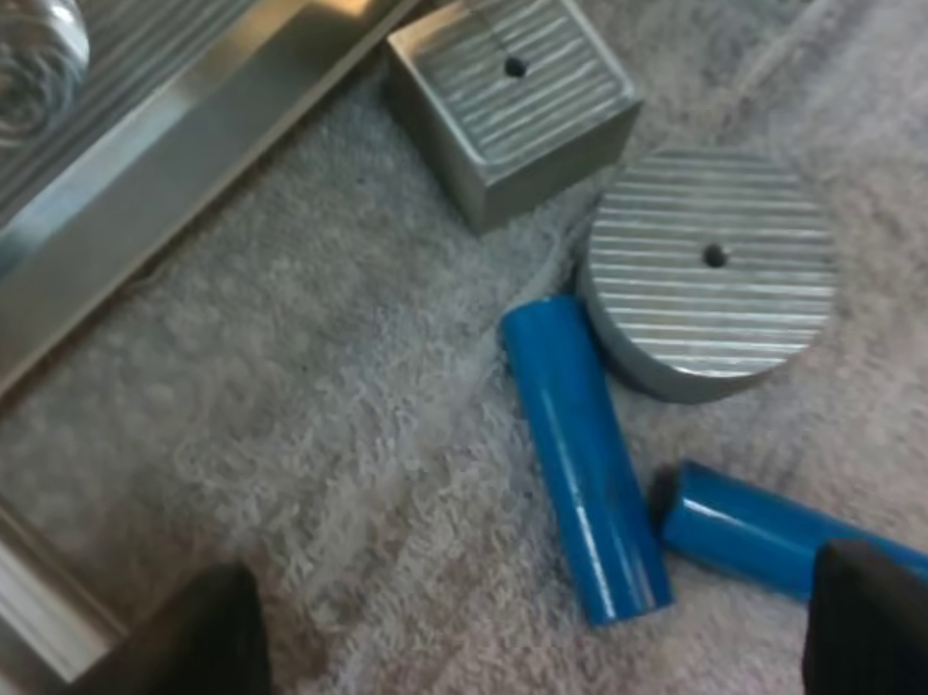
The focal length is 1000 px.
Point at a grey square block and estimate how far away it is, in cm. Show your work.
Position in the image: (515, 104)
Endpoints: (460, 2), (564, 188)
Size in the image = √((564 - 460)² + (188 - 2)²) = 213 px
Real size ≈ 4.5 cm
Distance from the camera = focal length · real size / size in the image = 1000 · 4.5 / 213 = 21.1 cm
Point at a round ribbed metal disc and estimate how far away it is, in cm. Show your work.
Position in the image: (709, 281)
Endpoints: (593, 320), (821, 216)
Size in the image = √((821 - 593)² + (320 - 216)²) = 251 px
Real size ≈ 5.0 cm
Distance from the camera = focal length · real size / size in the image = 1000 · 5.0 / 251 = 19.9 cm
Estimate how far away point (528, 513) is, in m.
0.207
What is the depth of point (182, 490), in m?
0.206
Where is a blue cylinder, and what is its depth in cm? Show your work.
Position in the image: (614, 556)
Endpoints: (535, 304), (633, 617)
Size in the image = √((633 - 535)² + (617 - 304)²) = 328 px
Real size ≈ 6.4 cm
Distance from the camera = focal length · real size / size in the image = 1000 · 6.4 / 328 = 19.5 cm
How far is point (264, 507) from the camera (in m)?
0.206
